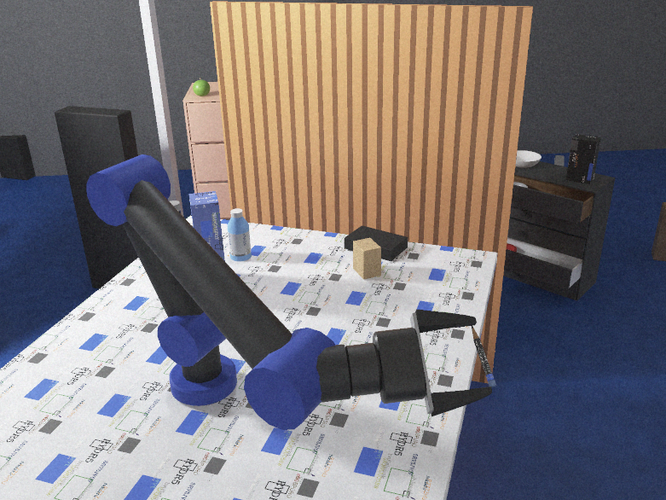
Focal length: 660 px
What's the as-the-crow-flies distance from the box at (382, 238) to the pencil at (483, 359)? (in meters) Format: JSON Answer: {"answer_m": 0.87}
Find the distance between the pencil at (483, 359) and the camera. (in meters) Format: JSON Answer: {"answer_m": 0.89}
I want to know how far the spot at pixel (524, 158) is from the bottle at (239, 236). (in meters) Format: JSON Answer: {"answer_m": 1.59}
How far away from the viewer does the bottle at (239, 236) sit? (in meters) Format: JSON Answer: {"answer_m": 1.67}
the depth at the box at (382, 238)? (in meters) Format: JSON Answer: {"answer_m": 1.73}
